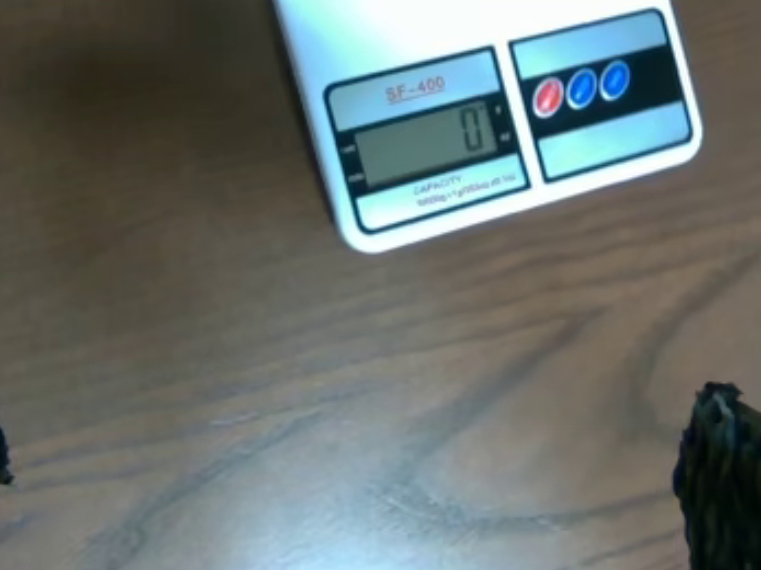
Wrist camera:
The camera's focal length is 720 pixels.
- Looking at this photo, what's the depth of the scale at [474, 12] in cm? A rough figure will do.
- 27 cm
- Which way should the end effector shift to line up with the scale, left or right?
- right
